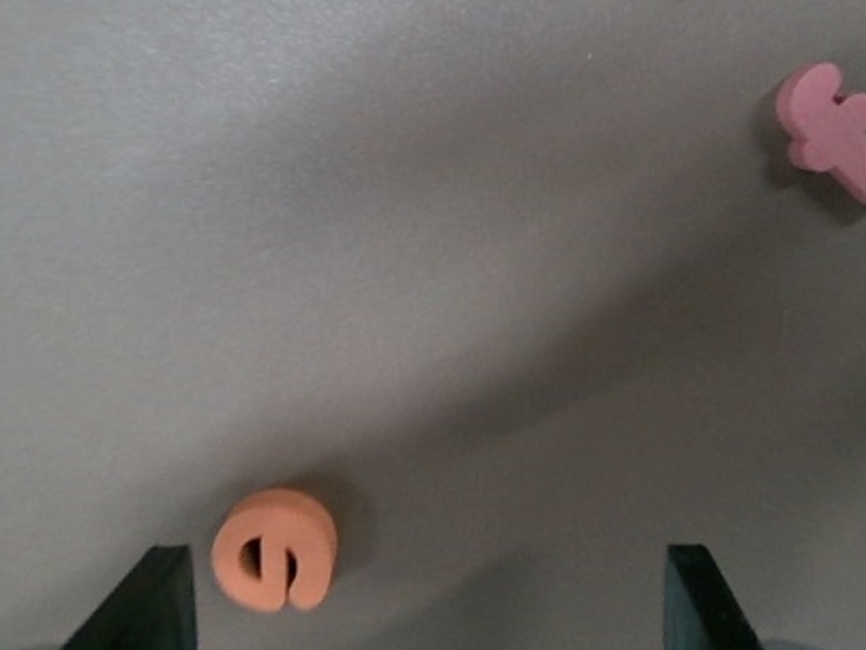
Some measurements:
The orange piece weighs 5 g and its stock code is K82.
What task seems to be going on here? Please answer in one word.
Grasping

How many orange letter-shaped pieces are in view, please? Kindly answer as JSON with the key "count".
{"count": 1}

relative position of the point @ (841,136) wrt fingertips in gripper coords
8 centimetres right, 8 centimetres up, 0 centimetres forward

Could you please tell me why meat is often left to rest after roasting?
Resting lets the juices settle back through the meat, so less is lost when it is carved.

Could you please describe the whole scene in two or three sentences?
A plain grey surface with soft shadows fills the view. An orange piece shaped like a letter "e" lies near the lower left, and a pink piece with rounded lobes is partly cut off at the upper right. Dark gripper fingers show along the bottom edge.

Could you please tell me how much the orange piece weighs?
The orange piece weighs 5 g.

